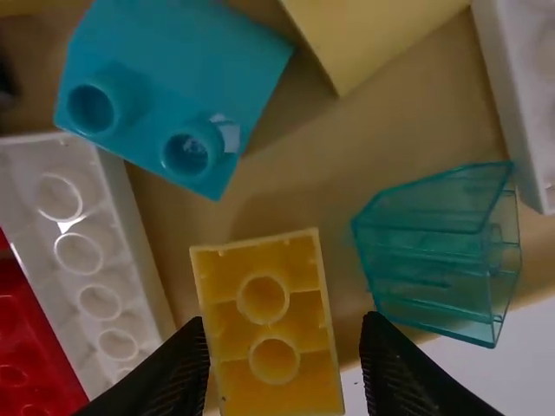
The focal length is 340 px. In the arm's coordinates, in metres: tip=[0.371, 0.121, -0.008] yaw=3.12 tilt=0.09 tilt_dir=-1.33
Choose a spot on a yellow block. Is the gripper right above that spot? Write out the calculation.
Yellow block: pixel (270, 325)
Going straight down, the gripper lands at: (286, 334)
Error right in the image ≈ -0.003 m
Error up in the image ≈ 0.012 m
Image right, in the arm's axes = (cos(yaw), sin(yaw)) = (cos(3.12), sin(3.12)) = (-1.000, 0.022)
Image up, in the arm's axes = (-sin(yaw), cos(yaw)) = (-0.022, -1.000)
Move = error right × image right + error up × image up = -0.003 × (-1.000, 0.022) + 0.012 × (-0.022, -1.000) = (0.003, -0.012) m
Target = tip + move = (0.371, 0.121) + (0.003, -0.012) = (0.374, 0.109) m
Length of the move = √(0.003² + (-0.012)²) = 0.012 m
Lined up (within 0.02 m)? 0.012 < 0.02, so yes
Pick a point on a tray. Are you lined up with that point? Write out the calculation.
Tray: pixel (347, 152)
Going straight down, the gripper lands at: (286, 334)
Error right in the image ≈ 0.016 m
Error up in the image ≈ 0.049 m
Image right, in the arm's axes = (cos(yaw), sin(yaw)) = (cos(3.12), sin(3.12)) = (-1.000, 0.022)
Image up, in the arm's axes = (-sin(yaw), cos(yaw)) = (-0.022, -1.000)
Move = error right × image right + error up × image up = 0.016 × (-1.000, 0.022) + 0.049 × (-0.022, -1.000) = (-0.017, -0.049) m
Target = tip + move = (0.371, 0.121) + (-0.017, -0.049) = (0.354, 0.072) m
Length of the move = √((-0.017)² + (-0.049)²) = 0.052 m
Lined up (within 0.02 m)? 0.052 ≥ 0.02, so no
